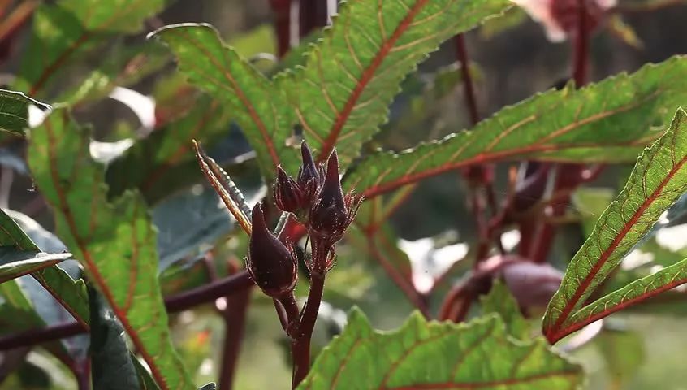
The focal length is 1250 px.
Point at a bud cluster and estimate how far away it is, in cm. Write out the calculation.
Pixel: (309, 212)
Opposite edges: (264, 292), (337, 157)
Apparent size = √((337 - 264)² + (292 - 157)²) = 153 px
Real size ≈ 4.7 cm
Distance from the camera = focal length × real size / apparent size = 1250 × 4.7 / 153 = 38.4 cm
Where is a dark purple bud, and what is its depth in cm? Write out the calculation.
Pixel: (270, 259)
Opposite edges: (253, 207), (282, 295)
Apparent size = √((282 - 253)² + (295 - 207)²) = 93 px
Real size ≈ 2.8 cm
Distance from the camera = focal length × real size / apparent size = 1250 × 2.8 / 93 = 37.6 cm
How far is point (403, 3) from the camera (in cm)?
46.8
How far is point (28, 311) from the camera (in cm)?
51.4
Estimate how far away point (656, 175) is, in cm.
39.8
